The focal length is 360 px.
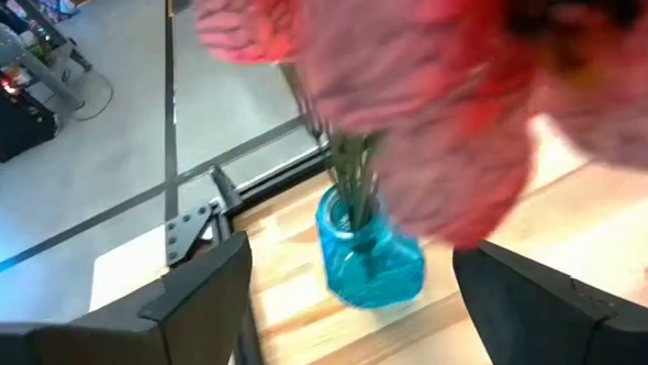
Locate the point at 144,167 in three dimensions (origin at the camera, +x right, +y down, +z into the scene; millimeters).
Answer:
(-1010, -83, 1983)

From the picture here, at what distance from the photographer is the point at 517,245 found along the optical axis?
0.298 m

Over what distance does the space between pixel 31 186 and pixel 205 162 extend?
1344 millimetres

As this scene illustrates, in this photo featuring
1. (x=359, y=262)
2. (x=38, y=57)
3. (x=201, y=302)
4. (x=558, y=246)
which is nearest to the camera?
(x=201, y=302)

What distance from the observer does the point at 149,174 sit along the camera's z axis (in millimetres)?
1933

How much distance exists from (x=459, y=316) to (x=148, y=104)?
2.543 meters

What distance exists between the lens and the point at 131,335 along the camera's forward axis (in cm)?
5.0

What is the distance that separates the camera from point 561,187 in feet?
1.035

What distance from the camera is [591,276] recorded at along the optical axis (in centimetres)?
26.9

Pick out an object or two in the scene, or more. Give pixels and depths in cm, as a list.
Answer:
- teal vase [368,254]: 22.7 cm

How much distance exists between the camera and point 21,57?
2.387 m

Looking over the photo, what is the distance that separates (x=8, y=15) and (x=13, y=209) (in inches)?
55.60

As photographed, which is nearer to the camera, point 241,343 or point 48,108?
point 241,343

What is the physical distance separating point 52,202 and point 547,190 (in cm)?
252.7

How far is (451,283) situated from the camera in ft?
0.974

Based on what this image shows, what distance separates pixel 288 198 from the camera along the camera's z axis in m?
0.406

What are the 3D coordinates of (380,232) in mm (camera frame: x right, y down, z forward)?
(35, 31, 220)
